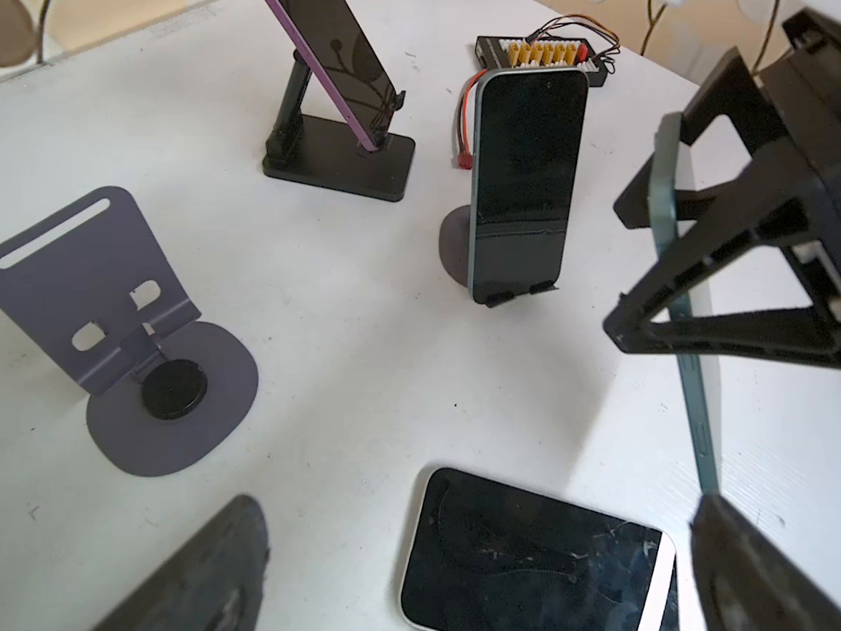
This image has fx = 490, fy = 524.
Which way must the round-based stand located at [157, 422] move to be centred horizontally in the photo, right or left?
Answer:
Right
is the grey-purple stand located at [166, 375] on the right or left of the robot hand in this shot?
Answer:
Left
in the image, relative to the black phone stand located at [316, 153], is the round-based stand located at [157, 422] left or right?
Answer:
Left
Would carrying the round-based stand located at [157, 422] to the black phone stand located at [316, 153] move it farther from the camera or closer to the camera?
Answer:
Farther
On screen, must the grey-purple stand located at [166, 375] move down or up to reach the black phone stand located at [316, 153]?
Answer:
Up
